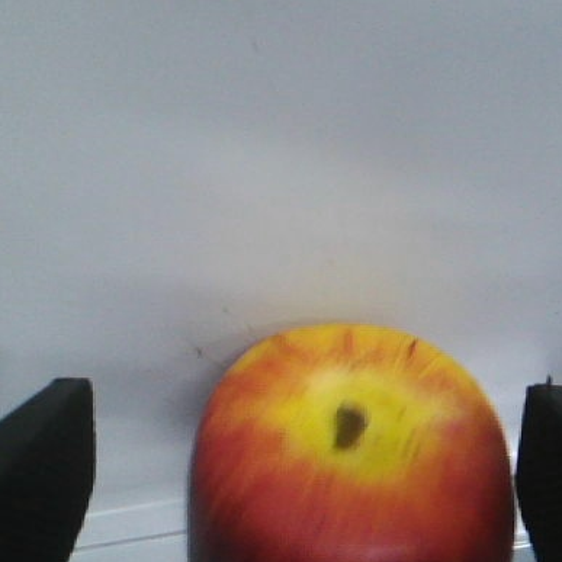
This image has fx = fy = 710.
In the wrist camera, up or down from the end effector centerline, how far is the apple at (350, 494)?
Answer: Down 1.1 cm
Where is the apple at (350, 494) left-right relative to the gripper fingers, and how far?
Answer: Right 0.7 cm
